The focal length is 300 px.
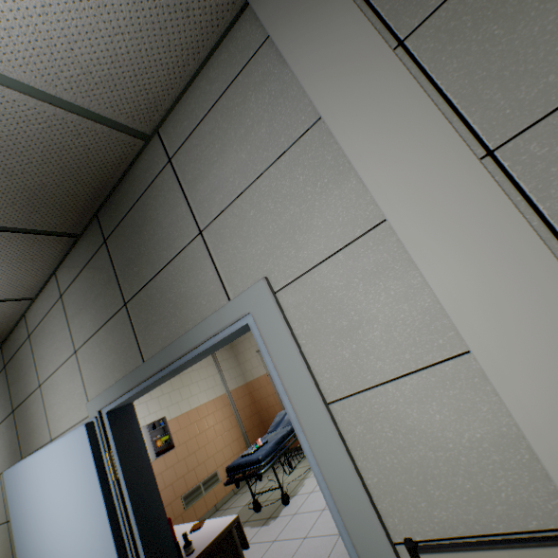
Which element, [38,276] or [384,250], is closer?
[384,250]

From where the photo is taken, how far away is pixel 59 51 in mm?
1192

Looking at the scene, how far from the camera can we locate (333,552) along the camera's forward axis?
3.08m

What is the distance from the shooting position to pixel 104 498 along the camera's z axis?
195 cm

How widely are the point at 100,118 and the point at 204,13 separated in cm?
71

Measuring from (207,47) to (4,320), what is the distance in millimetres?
3028

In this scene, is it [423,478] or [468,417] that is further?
[423,478]

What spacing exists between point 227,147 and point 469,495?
5.28 feet

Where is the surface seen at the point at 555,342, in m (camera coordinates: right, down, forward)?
(0.71, 0.16, 0.79)

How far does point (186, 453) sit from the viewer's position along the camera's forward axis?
5868 millimetres

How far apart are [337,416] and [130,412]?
174 centimetres

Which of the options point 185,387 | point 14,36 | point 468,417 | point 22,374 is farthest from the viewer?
point 185,387

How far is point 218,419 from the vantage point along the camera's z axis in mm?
6764

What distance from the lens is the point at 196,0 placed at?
1.24m

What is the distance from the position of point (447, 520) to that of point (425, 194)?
1025 mm

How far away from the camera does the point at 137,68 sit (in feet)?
4.51

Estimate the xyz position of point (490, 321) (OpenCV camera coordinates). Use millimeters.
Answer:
(599, 120, 868)

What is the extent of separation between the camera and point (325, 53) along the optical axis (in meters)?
1.12

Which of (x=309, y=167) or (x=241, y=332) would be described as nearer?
(x=309, y=167)

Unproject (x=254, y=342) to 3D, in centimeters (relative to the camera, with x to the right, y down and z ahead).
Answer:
(-63, 161, 773)

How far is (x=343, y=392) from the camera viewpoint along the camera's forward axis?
1.15 m

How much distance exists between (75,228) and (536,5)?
2.55 metres

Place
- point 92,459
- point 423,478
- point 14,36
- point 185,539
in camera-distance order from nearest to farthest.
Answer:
point 423,478, point 14,36, point 92,459, point 185,539
